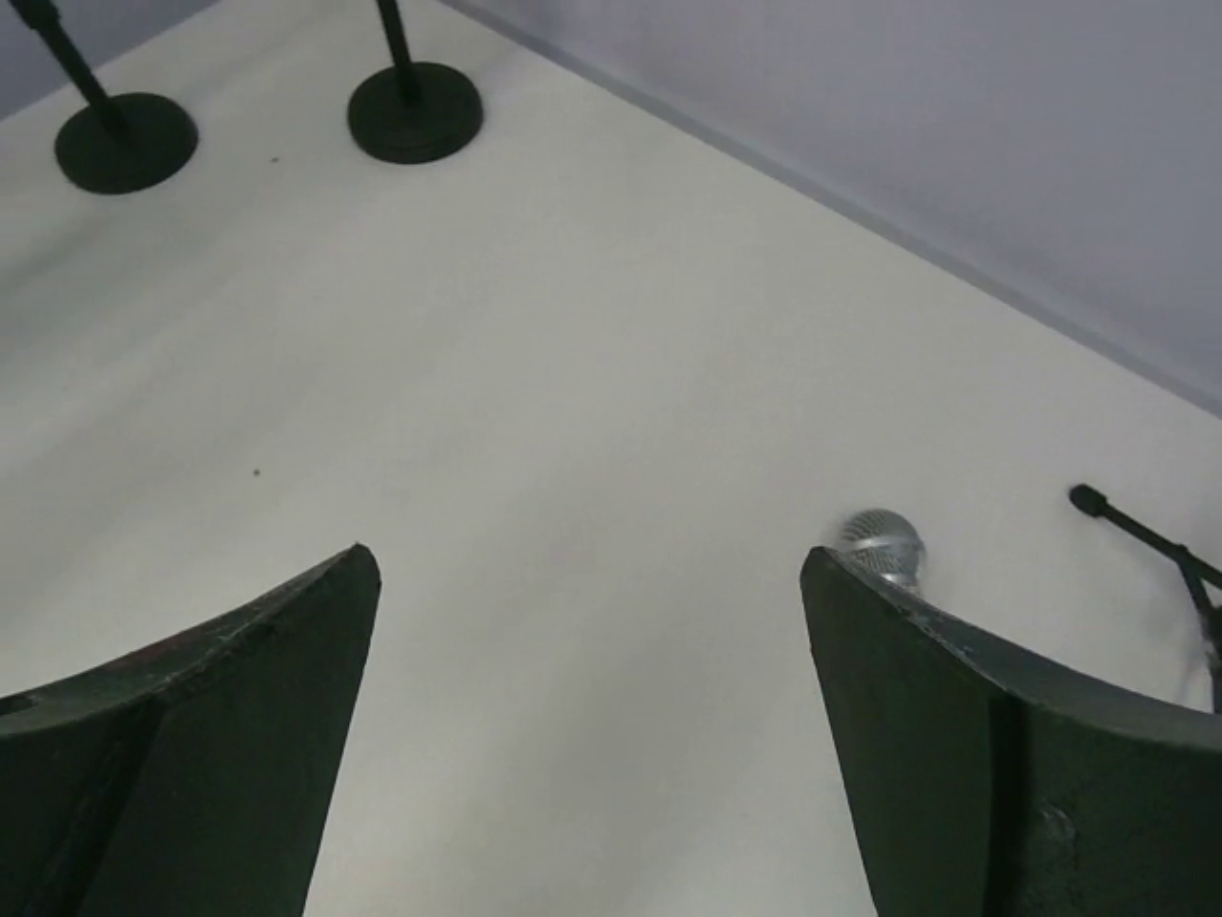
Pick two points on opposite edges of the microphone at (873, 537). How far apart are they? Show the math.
True span ≈ 4.6 cm
Edges: (845, 523), (924, 563)
Span in pixels = √((924 - 845)² + (563 - 523)²) = 89 px
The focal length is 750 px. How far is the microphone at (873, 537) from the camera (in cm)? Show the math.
Distance from the camera = focal length · true span / span in pixels = 750 · 4.6 / 89 = 38.8 cm
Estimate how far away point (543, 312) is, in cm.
54.0
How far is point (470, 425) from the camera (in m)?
0.49
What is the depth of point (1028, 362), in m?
0.52
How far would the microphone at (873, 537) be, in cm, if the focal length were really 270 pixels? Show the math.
Distance from the camera = focal length · true span / span in pixels = 270 · 4.6 / 89 = 14.0 cm
